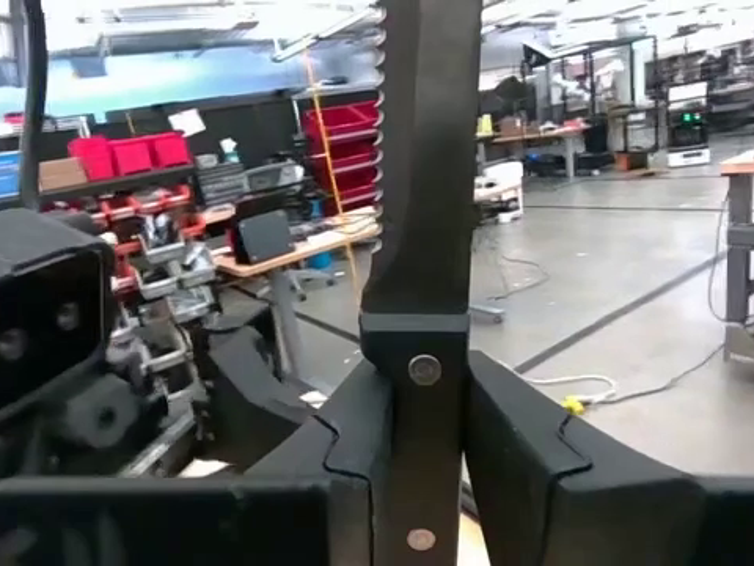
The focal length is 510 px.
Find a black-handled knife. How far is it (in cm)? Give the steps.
Location: (415, 236)
Endpoints: (367, 280), (468, 284)
Apparent span = √((468 - 367)² + (284 - 280)²) = 101 px
True span ≈ 1.8 cm
Distance from the camera = focal length · true span / apparent span = 510 · 1.8 / 101 = 9.1 cm
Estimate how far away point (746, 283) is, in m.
2.210
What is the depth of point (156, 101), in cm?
474.3
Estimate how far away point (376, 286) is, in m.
0.091
